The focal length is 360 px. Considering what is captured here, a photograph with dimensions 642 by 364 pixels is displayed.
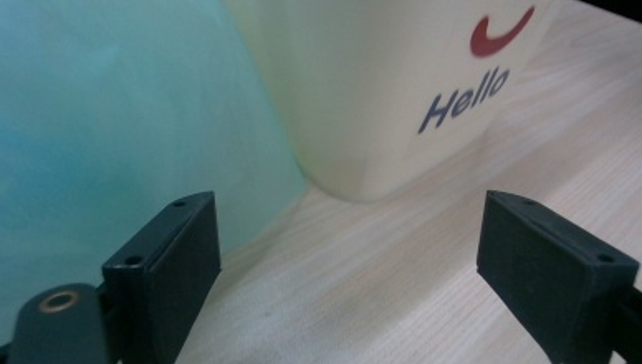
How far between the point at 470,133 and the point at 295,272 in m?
0.13

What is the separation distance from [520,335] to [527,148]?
0.424 feet

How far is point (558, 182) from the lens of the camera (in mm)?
212

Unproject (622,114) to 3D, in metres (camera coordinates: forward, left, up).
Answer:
(0.270, -0.228, 0.051)

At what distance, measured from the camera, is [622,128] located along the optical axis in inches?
10.18

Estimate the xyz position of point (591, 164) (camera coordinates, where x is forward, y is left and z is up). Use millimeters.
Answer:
(227, -172, 11)

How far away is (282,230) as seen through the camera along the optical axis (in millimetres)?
173

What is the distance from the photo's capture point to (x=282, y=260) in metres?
0.16

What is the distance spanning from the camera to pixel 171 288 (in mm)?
70

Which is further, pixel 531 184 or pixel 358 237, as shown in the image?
pixel 531 184

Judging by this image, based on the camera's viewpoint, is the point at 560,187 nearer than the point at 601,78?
Yes

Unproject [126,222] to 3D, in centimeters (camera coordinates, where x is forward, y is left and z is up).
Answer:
(15.9, 8.6, -1.8)

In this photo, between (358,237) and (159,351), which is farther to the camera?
(358,237)

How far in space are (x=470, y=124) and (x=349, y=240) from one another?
9.7 centimetres

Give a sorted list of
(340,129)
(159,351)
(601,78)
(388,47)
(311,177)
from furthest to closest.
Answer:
(601,78), (311,177), (340,129), (388,47), (159,351)

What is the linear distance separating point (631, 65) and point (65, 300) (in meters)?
0.44

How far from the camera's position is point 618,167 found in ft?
0.75

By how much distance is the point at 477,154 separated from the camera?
223 mm

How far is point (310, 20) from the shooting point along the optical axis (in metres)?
0.13

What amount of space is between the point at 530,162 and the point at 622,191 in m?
0.05

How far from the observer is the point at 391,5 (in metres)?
0.11

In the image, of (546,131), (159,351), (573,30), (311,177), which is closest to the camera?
(159,351)

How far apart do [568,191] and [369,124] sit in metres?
0.14
